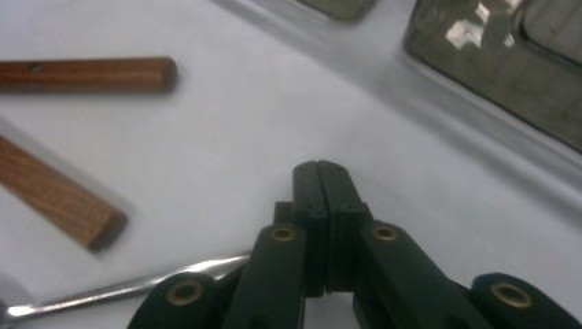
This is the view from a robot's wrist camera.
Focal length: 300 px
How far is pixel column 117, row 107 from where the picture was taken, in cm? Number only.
13.7

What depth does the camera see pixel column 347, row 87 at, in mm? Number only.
132

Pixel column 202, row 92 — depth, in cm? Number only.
13.7

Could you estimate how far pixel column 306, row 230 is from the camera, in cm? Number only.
7.3

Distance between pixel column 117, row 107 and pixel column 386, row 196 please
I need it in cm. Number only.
12.4

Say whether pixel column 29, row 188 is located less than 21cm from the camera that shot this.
yes

